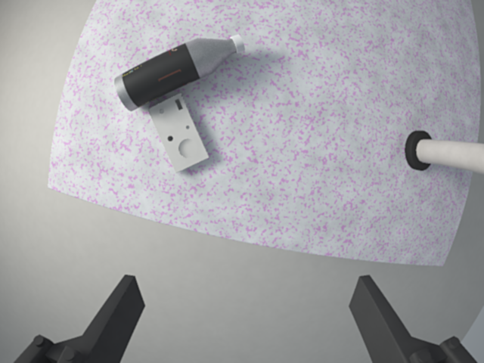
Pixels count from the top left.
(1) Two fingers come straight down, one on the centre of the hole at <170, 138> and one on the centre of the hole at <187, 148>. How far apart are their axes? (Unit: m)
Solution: 0.03
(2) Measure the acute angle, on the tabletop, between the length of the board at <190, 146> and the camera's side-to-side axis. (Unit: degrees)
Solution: 66
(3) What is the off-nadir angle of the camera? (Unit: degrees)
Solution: 10
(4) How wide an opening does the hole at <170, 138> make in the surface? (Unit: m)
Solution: 0.01
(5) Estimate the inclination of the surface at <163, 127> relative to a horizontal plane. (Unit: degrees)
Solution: 0
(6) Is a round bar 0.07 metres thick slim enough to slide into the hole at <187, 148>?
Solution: nope
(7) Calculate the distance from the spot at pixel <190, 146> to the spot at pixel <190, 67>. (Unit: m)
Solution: 0.13
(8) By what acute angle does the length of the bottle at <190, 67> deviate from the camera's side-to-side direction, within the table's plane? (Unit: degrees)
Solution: 23
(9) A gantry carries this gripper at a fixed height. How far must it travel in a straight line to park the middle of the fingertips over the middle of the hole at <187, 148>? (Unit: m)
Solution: 0.09
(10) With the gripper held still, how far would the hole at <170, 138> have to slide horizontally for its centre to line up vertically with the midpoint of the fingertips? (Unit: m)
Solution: 0.12
